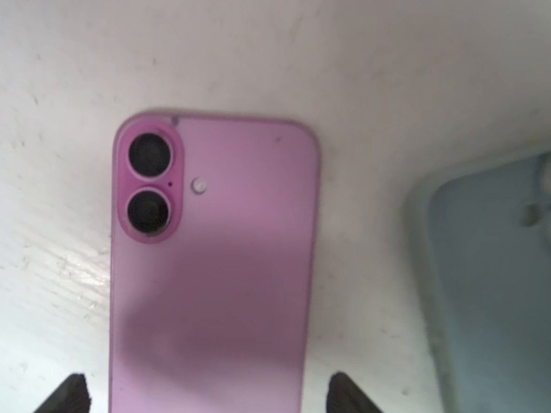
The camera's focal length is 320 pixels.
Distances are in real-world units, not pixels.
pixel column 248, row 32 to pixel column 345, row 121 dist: 4.4 cm
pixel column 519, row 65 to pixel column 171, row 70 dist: 12.2 cm
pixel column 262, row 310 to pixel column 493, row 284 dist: 8.8 cm
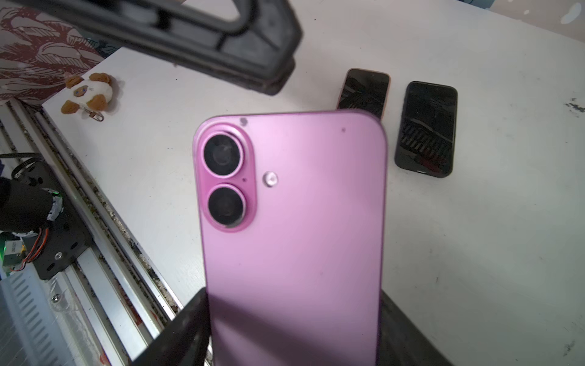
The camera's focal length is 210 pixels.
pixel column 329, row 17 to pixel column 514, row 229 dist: 46.4 cm
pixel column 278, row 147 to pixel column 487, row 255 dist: 31.3 cm
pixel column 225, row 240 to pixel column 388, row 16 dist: 52.4 cm
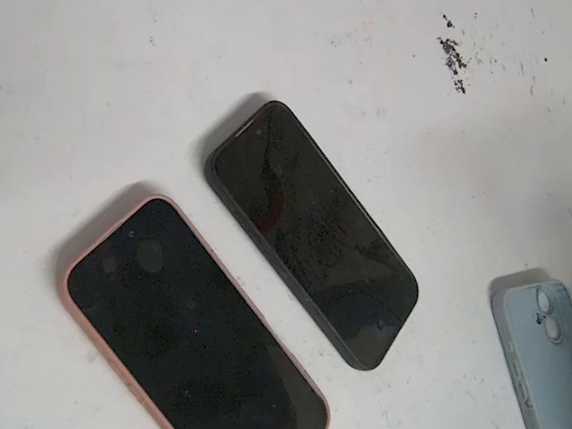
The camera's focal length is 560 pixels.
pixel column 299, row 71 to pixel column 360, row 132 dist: 5.8 cm
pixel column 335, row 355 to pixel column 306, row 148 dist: 11.5 cm
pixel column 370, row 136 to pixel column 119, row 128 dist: 18.2 cm
